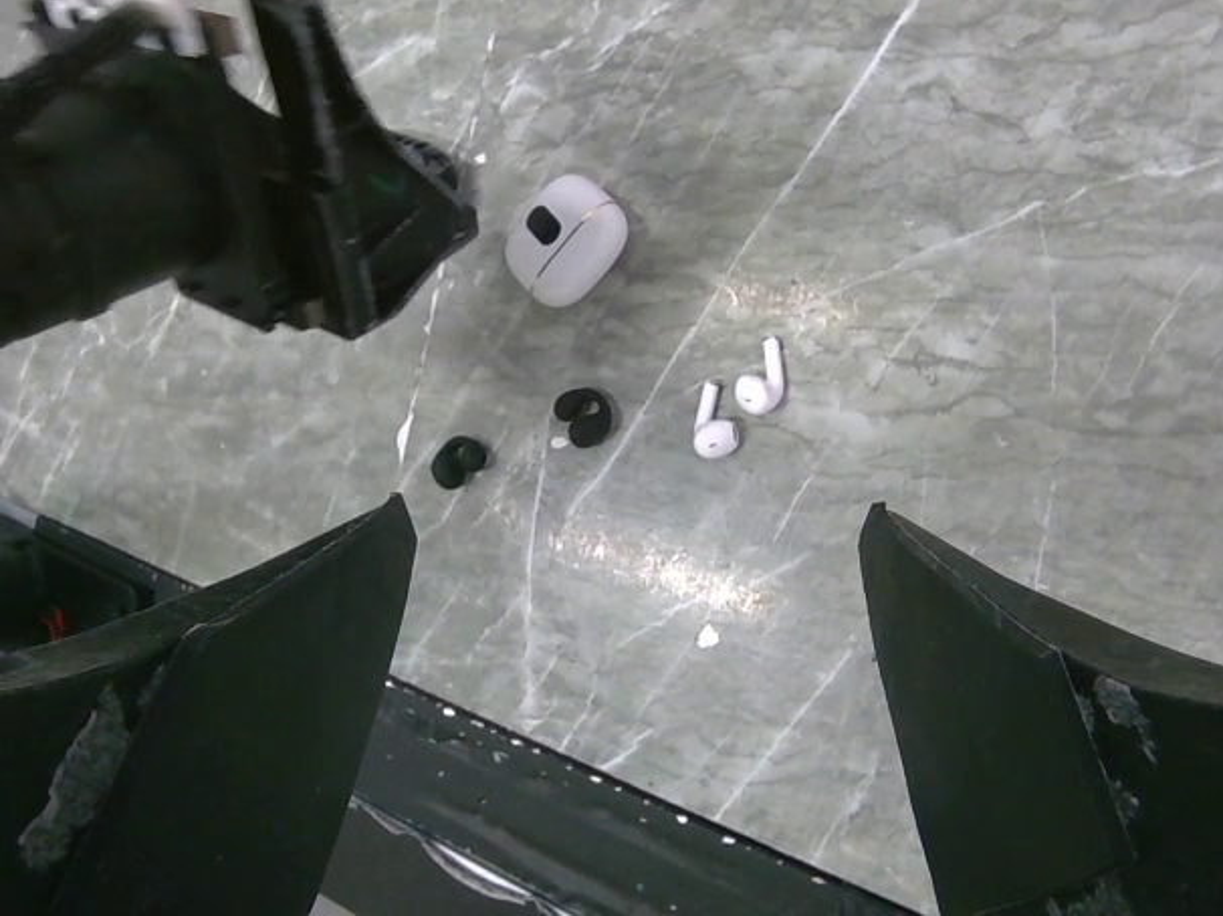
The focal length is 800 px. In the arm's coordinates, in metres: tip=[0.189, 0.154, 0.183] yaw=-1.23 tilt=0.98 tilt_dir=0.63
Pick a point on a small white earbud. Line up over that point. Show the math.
Small white earbud: pixel (759, 396)
Spot straight below the gripper: (833, 494)
Offset right in the picture ~ -0.026 m
Offset up in the picture ~ 0.039 m
Picture right, in the arm's axes = (cos(yaw), sin(yaw)) = (cos(-1.23), sin(-1.23)) = (0.334, -0.942)
Picture up, in the arm's axes = (-sin(yaw), cos(yaw)) = (0.942, 0.334)
Move = offset right * picture right + offset up * picture up = -0.026 * (0.334, -0.942) + 0.039 * (0.942, 0.334) = (0.028, 0.038) m
New position = tip + move = (0.189, 0.154) + (0.028, 0.038) = (0.217, 0.192) m
Length of the move = sqrt(0.028**2 + 0.038**2) = 0.047 m
Lined up to begin with (within 0.02 m)? 0.047 >= 0.02, so no
